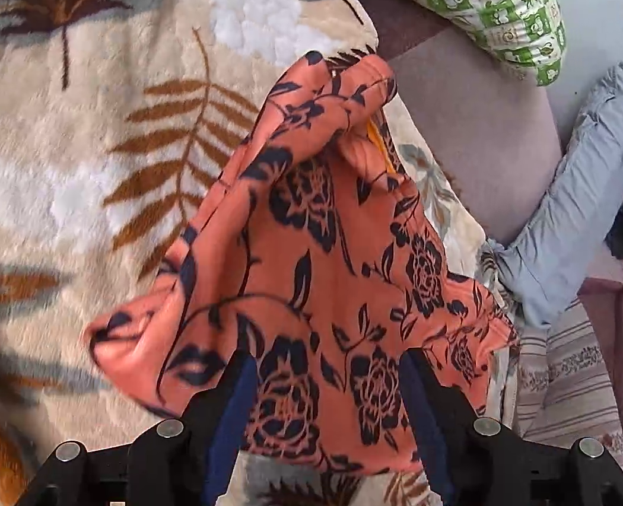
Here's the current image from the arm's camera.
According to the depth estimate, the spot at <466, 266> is 0.618 m from the camera.
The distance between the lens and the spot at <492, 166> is 0.621 m.
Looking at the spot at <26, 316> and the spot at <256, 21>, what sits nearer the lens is the spot at <26, 316>.
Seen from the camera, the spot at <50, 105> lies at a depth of 0.142 m.
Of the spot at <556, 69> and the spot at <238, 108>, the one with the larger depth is the spot at <556, 69>.
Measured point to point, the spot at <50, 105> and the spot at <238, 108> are 0.136 m apart.
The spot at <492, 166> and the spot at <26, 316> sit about 0.703 m from each other.
